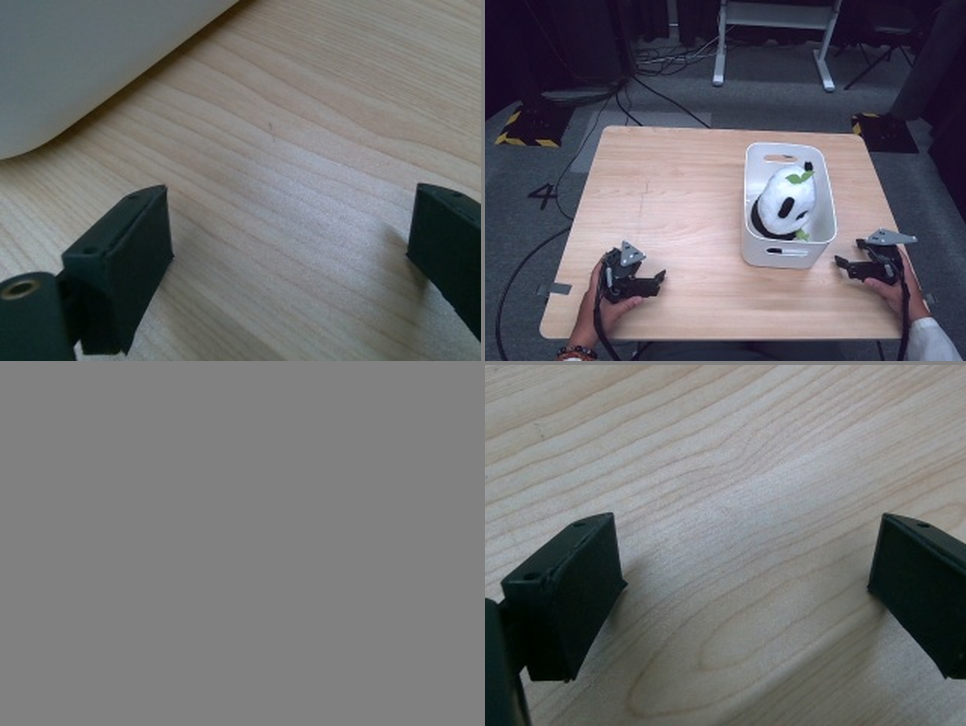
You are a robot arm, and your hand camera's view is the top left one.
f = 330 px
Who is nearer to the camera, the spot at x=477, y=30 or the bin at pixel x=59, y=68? the bin at pixel x=59, y=68
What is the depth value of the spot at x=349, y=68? approximately 0.142 m
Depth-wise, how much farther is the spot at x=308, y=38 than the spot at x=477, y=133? approximately 0.031 m
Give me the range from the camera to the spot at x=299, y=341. approximately 0.092 m
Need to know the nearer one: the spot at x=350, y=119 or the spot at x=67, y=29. the spot at x=67, y=29
